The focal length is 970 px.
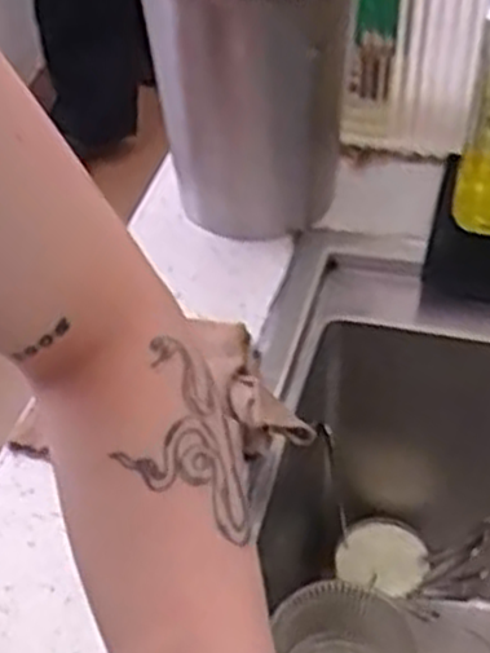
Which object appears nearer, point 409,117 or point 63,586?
point 63,586

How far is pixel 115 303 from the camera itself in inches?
13.23

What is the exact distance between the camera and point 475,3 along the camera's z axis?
0.65 meters

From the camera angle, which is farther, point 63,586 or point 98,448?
point 63,586

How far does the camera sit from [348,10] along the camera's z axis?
23.58 inches

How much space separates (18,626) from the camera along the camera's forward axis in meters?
0.47

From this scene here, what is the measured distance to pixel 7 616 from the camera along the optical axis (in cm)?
47.0

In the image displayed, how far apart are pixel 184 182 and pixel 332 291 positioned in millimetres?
126

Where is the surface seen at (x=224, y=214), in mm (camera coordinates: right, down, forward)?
(-14, -76, 679)

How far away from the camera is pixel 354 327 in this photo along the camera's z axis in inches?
26.00

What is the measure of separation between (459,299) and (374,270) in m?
0.06

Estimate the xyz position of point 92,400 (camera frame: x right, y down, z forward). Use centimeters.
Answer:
(-5.2, 2.5, 33.0)

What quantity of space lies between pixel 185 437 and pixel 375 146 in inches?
19.02

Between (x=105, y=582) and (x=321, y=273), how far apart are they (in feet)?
1.21

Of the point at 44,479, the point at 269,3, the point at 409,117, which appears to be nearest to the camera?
the point at 44,479

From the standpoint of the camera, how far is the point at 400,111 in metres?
0.74

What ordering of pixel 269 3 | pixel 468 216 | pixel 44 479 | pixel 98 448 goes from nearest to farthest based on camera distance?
1. pixel 98 448
2. pixel 44 479
3. pixel 269 3
4. pixel 468 216

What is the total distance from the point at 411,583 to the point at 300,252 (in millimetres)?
266

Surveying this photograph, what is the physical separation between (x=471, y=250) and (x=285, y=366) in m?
0.17

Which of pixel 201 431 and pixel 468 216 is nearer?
pixel 201 431

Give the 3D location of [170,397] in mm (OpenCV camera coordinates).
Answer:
(-26, 25, 335)

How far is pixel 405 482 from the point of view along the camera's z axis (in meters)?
0.74

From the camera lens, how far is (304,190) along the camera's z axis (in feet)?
2.21
